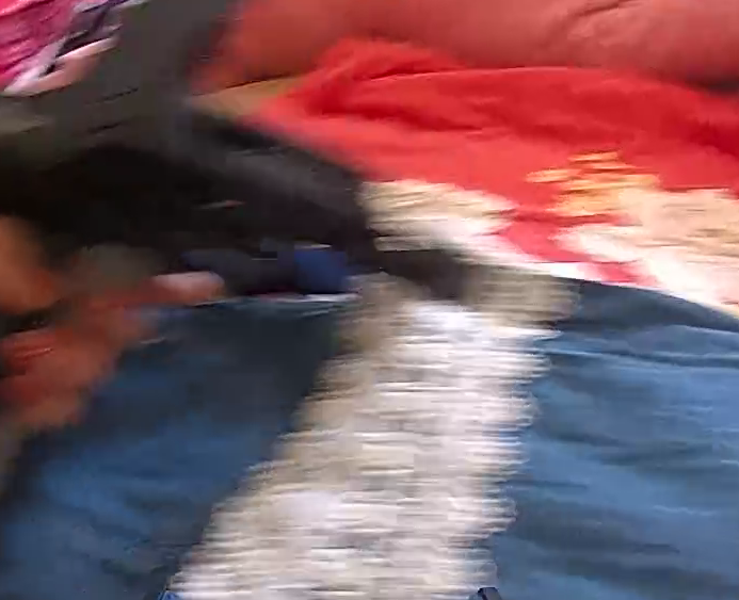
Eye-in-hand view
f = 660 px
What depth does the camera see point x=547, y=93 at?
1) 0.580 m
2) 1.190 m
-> 1
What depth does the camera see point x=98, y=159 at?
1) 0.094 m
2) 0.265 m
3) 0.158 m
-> 3
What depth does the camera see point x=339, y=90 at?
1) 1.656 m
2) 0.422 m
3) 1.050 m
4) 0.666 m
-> 4
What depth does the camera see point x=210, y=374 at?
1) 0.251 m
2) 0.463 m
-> 1
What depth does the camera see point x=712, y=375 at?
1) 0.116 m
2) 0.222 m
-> 2
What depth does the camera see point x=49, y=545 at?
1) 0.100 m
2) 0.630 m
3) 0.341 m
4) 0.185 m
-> 4
